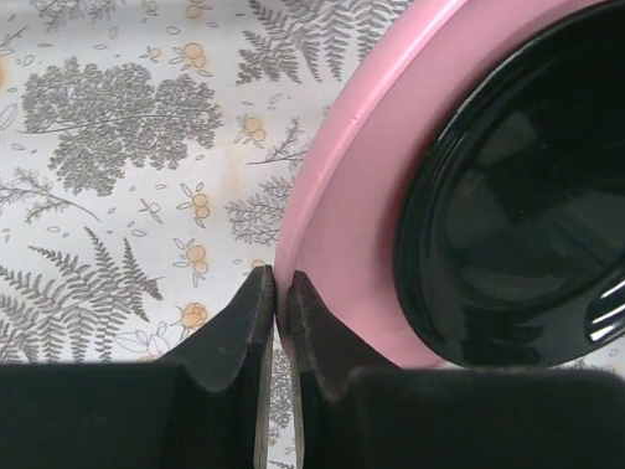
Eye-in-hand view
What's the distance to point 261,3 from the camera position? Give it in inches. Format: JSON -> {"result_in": 11.7}
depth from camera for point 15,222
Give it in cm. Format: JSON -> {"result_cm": 32.2}
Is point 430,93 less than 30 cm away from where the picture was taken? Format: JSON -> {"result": true}
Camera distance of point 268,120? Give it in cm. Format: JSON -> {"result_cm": 31.2}
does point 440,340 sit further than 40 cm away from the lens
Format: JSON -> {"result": false}
